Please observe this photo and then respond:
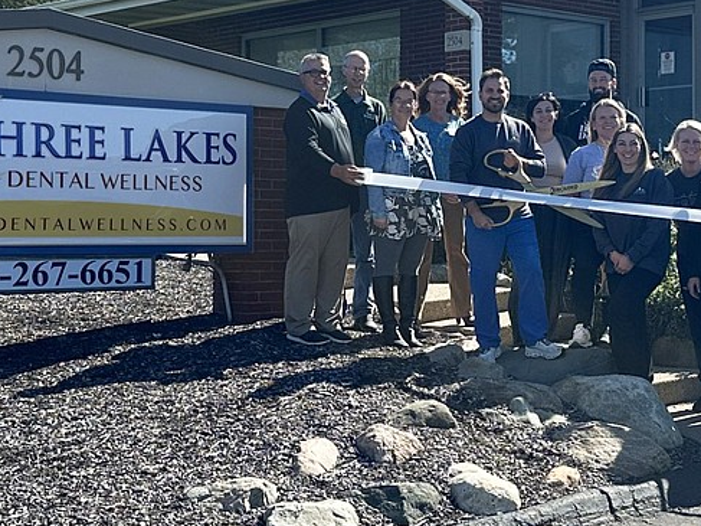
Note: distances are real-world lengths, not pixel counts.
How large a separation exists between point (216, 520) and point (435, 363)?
2696mm

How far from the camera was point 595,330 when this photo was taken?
8.96 metres

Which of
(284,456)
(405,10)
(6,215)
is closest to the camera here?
(284,456)

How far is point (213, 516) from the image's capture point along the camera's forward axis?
5.86m

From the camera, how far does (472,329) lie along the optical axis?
31.5ft

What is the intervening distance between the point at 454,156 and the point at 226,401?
2.17 metres

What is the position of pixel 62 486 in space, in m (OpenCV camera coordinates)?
(-1.23, 0.96, 6.06)

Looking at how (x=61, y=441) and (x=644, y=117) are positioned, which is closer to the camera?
(x=61, y=441)

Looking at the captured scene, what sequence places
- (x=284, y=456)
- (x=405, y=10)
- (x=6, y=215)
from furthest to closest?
1. (x=405, y=10)
2. (x=6, y=215)
3. (x=284, y=456)

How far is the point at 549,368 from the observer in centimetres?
836

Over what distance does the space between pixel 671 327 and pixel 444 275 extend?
2.43m

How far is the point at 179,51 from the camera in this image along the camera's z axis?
358 inches

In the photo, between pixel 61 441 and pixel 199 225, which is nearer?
pixel 61 441

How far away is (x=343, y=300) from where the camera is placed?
30.7 feet

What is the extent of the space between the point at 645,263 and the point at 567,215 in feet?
2.32

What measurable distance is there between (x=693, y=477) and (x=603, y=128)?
252cm

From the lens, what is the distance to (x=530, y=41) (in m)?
16.3

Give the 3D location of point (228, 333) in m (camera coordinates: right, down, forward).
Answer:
(-0.79, 0.46, 9.09)

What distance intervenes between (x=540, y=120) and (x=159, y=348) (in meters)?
2.88

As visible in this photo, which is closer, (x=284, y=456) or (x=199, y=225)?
(x=284, y=456)

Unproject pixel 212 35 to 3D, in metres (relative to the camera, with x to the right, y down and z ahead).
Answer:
(-1.88, -3.10, 18.98)

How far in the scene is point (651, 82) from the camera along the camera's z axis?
695 inches

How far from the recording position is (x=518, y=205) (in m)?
8.38
